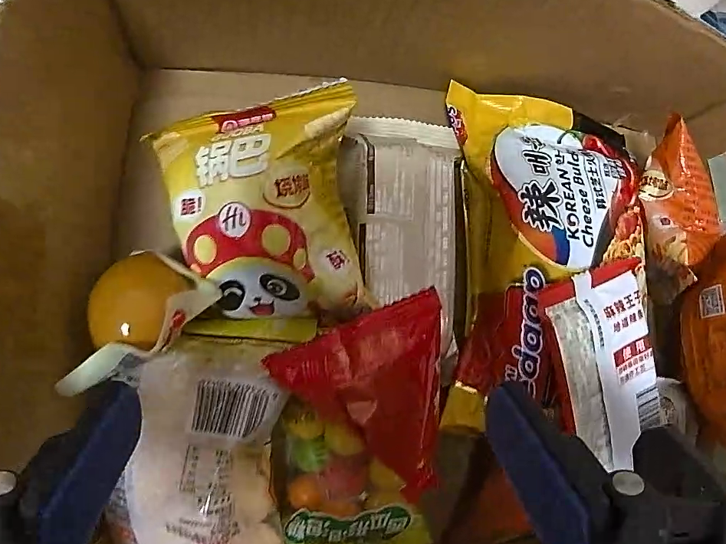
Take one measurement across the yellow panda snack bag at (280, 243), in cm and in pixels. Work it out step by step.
Real size ≈ 7.7 cm
Opposite edges: (247, 109), (299, 316)
Size in the image = √((299 - 247)² + (316 - 109)²) = 213 px
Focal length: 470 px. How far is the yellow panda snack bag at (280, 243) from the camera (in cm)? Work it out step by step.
Depth = focal length · real size / size in the image = 470 · 7.7 / 213 = 17.0 cm
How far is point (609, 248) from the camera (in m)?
0.188
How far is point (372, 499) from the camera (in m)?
0.167
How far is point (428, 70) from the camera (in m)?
0.214
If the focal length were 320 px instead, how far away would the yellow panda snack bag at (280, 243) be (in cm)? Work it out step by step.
Depth = focal length · real size / size in the image = 320 · 7.7 / 213 = 11.6 cm
